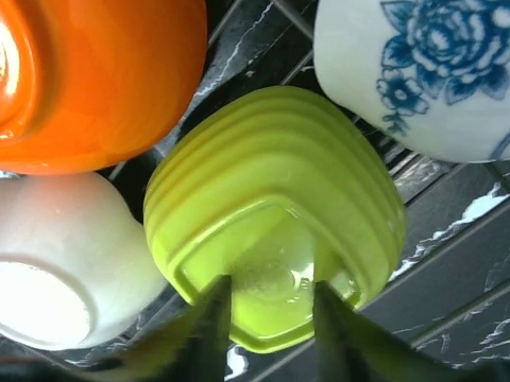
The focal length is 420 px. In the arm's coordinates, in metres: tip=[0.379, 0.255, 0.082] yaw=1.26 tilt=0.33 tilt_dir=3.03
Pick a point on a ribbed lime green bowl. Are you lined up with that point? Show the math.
Ribbed lime green bowl: at (271, 203)
Where the gripper would land: (270, 286)
Gap right in the picture ≈ 0.001 m
Gap up in the picture ≈ 0.034 m
Picture right, in the arm's axes = (cos(yaw), sin(yaw)) = (cos(1.26), sin(1.26)) = (0.306, 0.952)
Picture up, in the arm's axes = (-sin(yaw), cos(yaw)) = (-0.952, 0.306)
Move = gap right * picture right + gap up * picture up = 0.001 * (0.306, 0.952) + 0.034 * (-0.952, 0.306) = (-0.032, 0.011) m
Target = tip + move = (0.379, 0.255) + (-0.032, 0.011) = (0.347, 0.266) m
Distance to move = sqrt((-0.032)^2 + 0.011^2) = 0.034 m
Lined up (within 0.02 m)? 0.034 >= 0.02, so no
